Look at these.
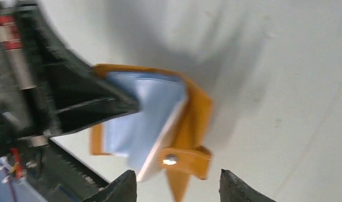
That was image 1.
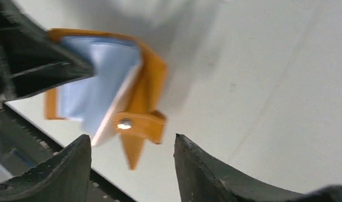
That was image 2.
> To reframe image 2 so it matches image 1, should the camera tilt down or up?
up
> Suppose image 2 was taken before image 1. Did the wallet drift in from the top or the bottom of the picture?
the top
